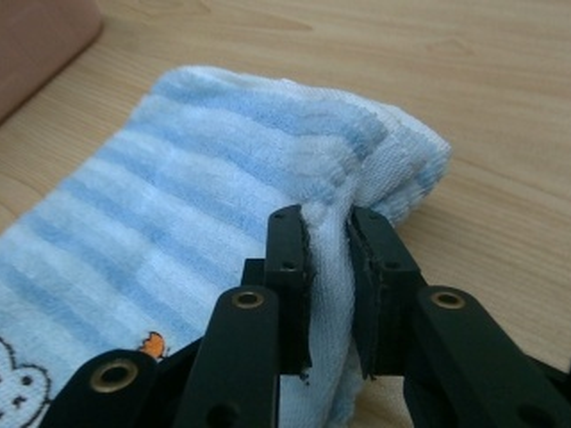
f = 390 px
does point [173, 179] sit closer to the lens than point [140, 65] does
(A) Yes
(B) No
Answer: (A)
Say which is more distant from the camera: point [359, 229] or point [18, 120].
(A) point [359, 229]
(B) point [18, 120]
Answer: (B)
What's the spatial distance between point [359, 229] and point [529, 218]?
(A) 0.038 m
(B) 0.111 m
(C) 0.077 m
(D) 0.054 m
Answer: (C)
